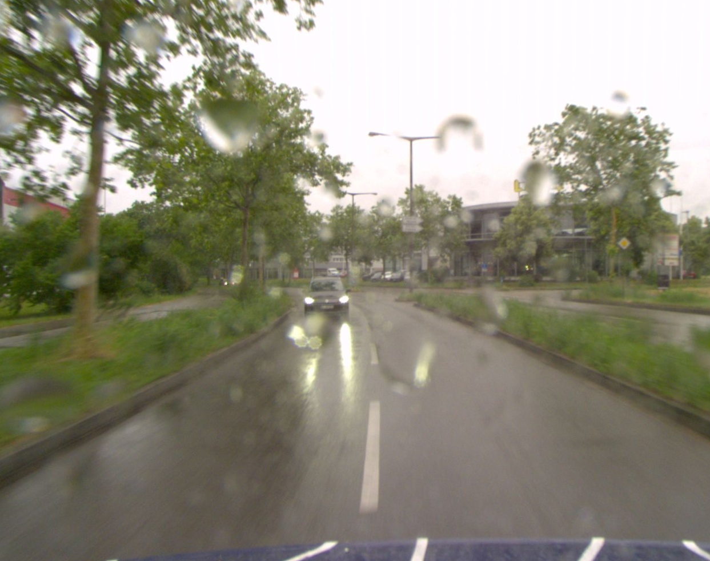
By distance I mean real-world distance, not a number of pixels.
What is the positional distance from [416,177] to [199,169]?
1244cm

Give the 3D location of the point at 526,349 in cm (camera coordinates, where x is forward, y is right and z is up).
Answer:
(992, 345, -136)

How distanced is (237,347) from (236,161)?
1091 cm

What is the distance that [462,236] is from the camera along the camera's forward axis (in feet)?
182

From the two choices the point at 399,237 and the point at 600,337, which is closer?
the point at 600,337

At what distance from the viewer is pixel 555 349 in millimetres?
8568

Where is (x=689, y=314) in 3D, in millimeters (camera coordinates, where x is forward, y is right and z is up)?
(16395, 11520, -1165)

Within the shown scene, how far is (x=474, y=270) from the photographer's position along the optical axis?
2825 inches

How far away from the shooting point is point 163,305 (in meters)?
31.1

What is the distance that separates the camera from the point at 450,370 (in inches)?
348

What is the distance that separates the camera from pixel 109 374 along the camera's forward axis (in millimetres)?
8718

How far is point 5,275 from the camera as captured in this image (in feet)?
74.8

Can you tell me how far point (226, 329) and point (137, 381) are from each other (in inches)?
189

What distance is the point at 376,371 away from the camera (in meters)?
9.37

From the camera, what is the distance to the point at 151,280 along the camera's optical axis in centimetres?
4068

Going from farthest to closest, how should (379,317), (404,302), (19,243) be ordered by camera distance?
(404,302)
(19,243)
(379,317)

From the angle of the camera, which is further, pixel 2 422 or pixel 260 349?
pixel 260 349

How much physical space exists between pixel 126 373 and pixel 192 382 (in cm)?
106

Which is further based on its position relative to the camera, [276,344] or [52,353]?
[276,344]

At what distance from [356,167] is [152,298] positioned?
60.4ft

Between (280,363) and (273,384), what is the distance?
208 cm

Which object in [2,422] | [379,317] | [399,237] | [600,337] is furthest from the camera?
[399,237]

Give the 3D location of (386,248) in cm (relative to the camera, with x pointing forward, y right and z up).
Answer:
(6855, 470, 417)
